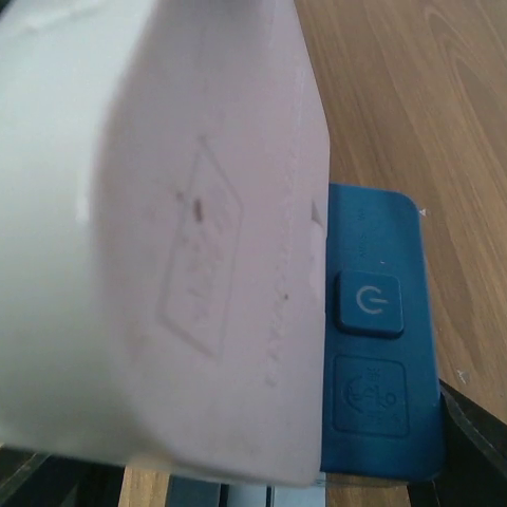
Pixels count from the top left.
Q: I'd like the real length of the blue cube socket near column 381, row 411, please.
A: Roughly 2.2 inches
Q: What's the grasp width for the blue cube socket near column 381, row 411?
A: Roughly 0.8 inches
Q: Please report the distance between the lens and the blue cube socket near column 381, row 411.
A: Roughly 2.8 inches
